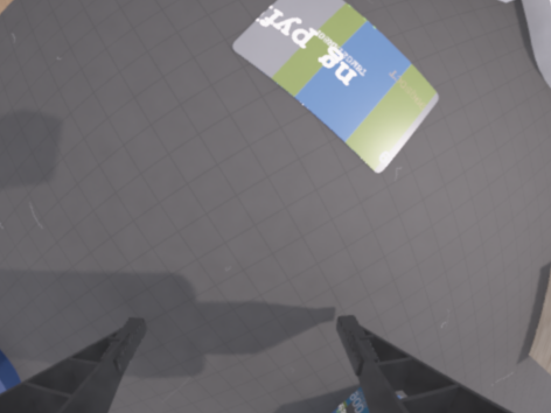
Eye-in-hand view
### Give me the range from the camera to the card near (x=340, y=70). A rough figure will do.
12 cm

### Give me the range from the camera to point (x=182, y=40). A rough figure will do.
11 cm

### Give me the range from the camera to point (x=194, y=53). A rough figure will do.
11 cm

### Give me the range from the camera to point (x=157, y=238). A rough figure will do.
12 cm

